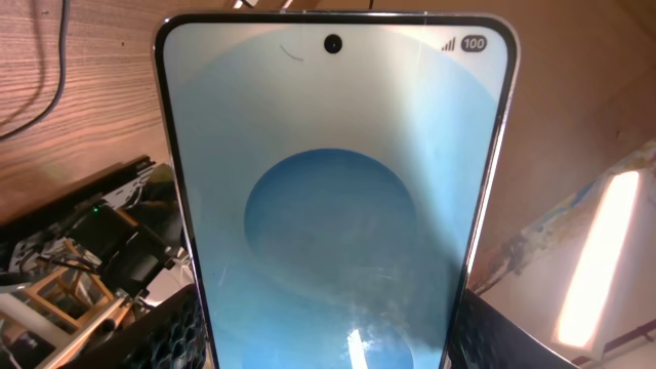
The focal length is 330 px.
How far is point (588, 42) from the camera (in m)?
0.671
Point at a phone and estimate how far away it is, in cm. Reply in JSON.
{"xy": [333, 108], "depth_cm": 6.9}
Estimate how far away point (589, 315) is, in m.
1.980
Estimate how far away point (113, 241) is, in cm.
45.7
